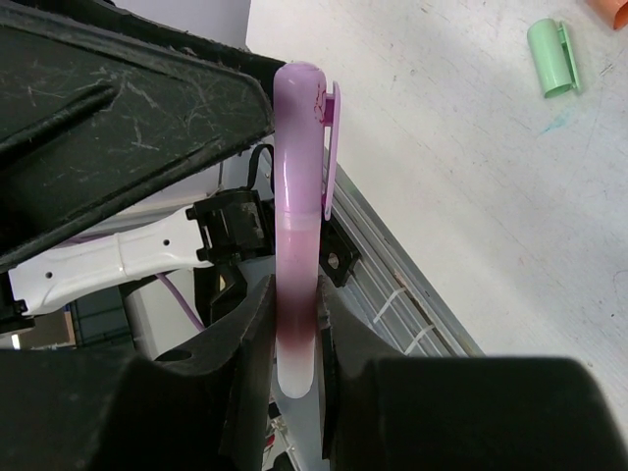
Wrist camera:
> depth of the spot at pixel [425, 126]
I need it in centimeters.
Around 31.6 centimeters
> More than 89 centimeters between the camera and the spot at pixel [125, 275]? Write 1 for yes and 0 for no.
0
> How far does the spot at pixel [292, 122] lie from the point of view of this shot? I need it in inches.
Around 4.0 inches
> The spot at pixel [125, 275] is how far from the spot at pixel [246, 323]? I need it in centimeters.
Around 35.7 centimeters
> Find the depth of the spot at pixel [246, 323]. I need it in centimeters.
Around 9.5 centimeters
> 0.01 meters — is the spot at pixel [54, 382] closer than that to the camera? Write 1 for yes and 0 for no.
0
